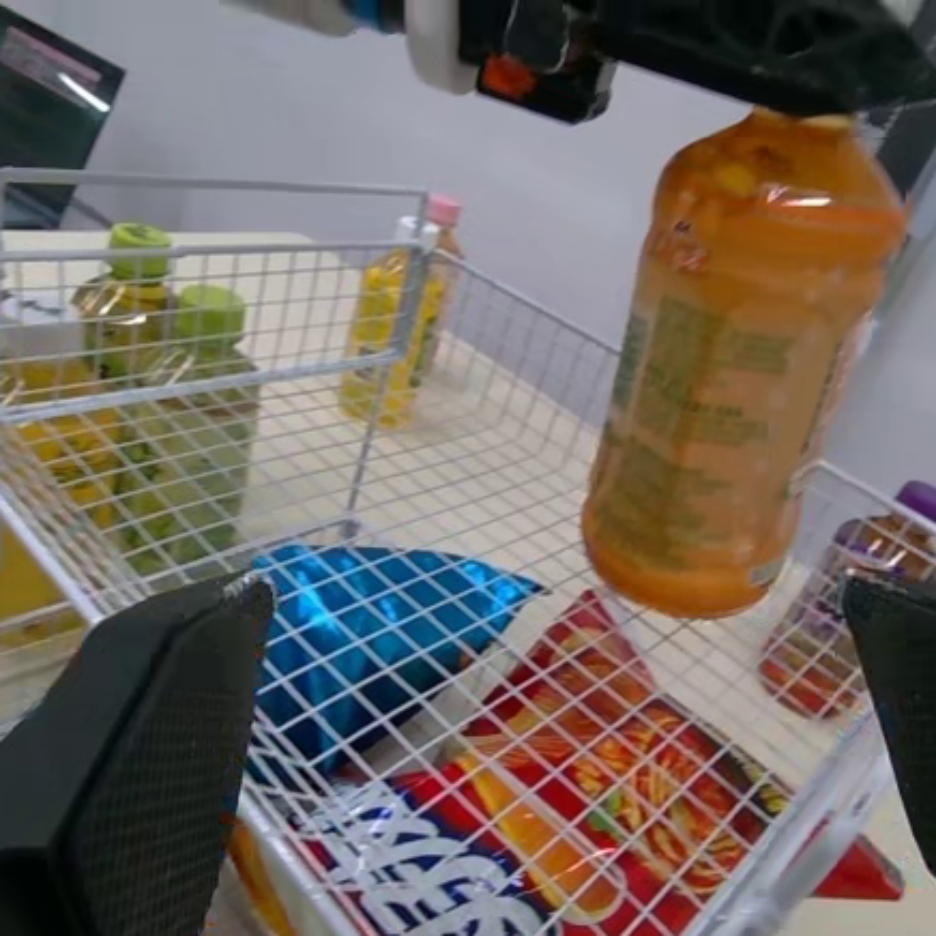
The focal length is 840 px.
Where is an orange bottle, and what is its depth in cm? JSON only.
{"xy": [778, 226], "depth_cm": 17.3}
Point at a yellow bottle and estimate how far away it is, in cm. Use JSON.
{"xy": [76, 449], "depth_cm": 32.8}
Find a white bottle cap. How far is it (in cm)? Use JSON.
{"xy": [44, 327], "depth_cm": 31.8}
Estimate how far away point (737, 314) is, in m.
0.19
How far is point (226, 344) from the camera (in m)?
0.38
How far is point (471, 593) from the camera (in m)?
0.34
